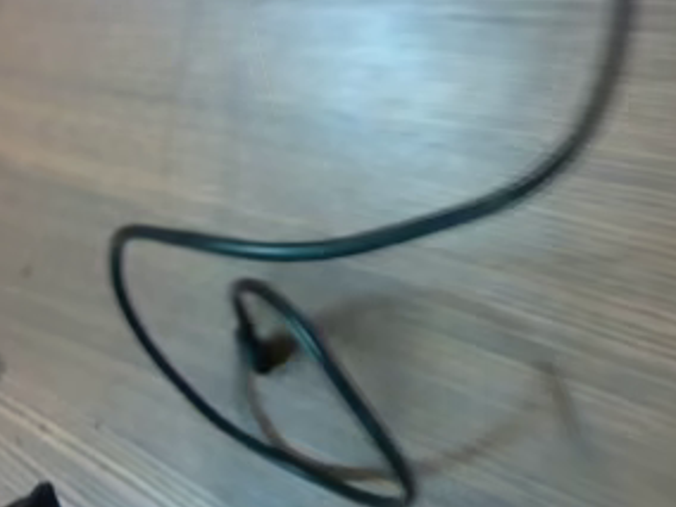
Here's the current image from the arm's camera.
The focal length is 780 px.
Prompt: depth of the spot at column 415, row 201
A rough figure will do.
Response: 29 centimetres

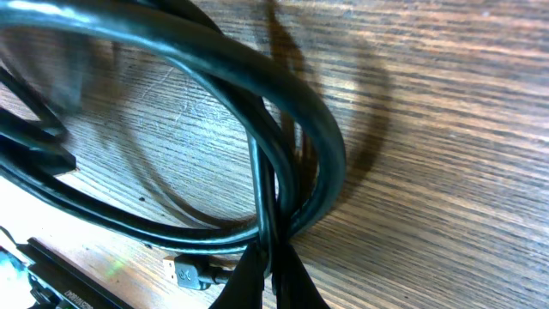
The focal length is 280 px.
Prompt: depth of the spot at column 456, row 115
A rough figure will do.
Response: 5 centimetres

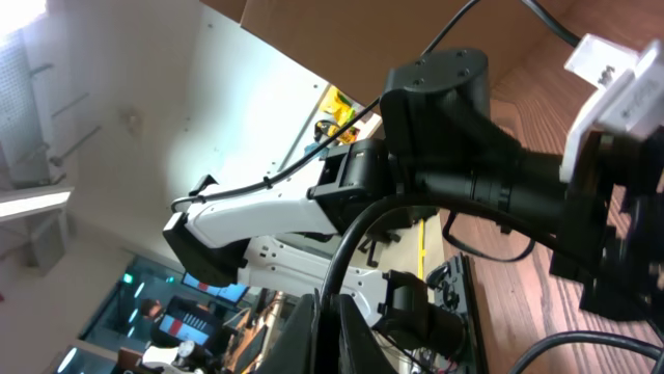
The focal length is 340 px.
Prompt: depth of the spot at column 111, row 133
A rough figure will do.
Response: 294 centimetres

